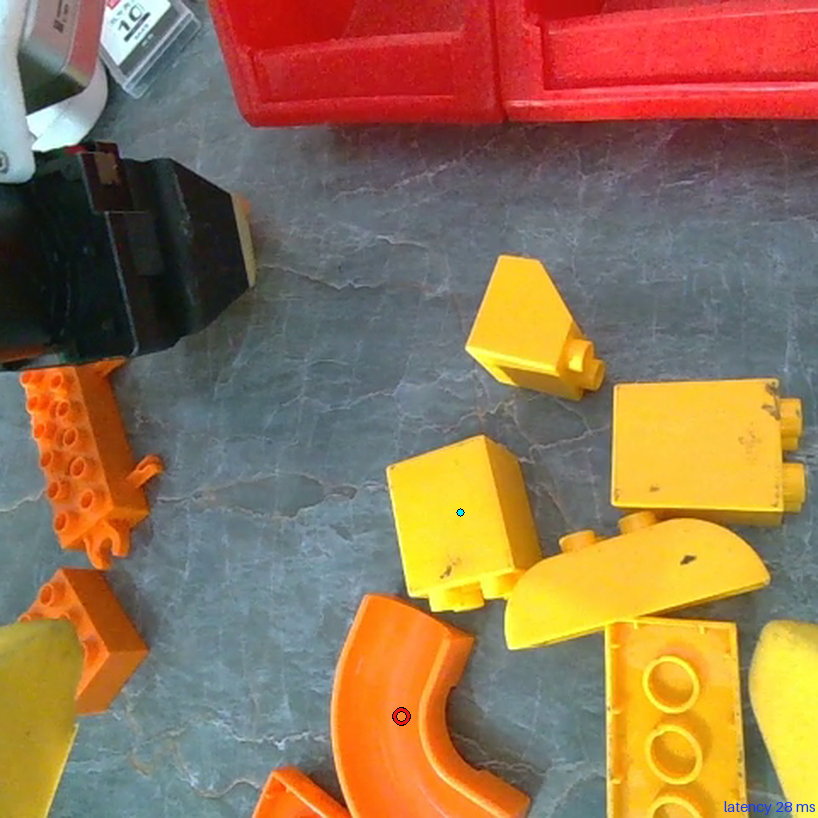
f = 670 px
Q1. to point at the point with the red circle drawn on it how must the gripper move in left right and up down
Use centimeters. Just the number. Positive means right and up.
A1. [-0.5, -9.2]

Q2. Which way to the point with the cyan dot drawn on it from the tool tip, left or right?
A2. right

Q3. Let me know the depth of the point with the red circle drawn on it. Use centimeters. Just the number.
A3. 19.1

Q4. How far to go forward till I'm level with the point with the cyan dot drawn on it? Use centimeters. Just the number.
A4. 8.3

